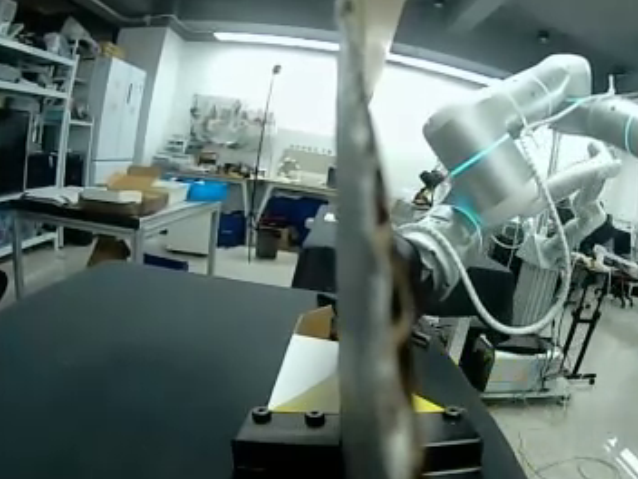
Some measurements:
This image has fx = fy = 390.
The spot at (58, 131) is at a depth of 278 cm.
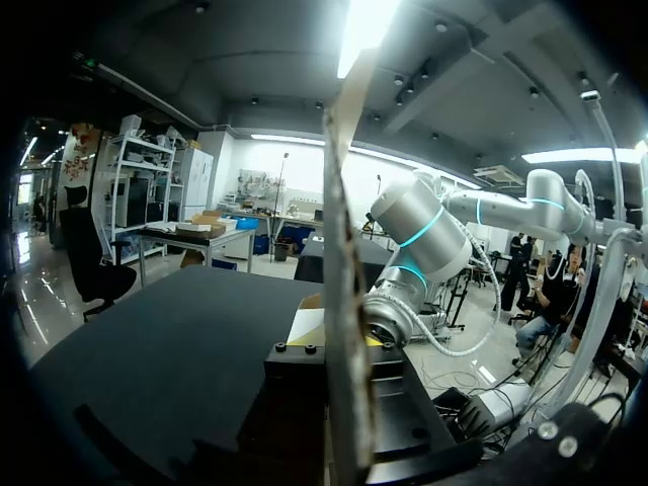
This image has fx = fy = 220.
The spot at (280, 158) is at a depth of 447 cm.
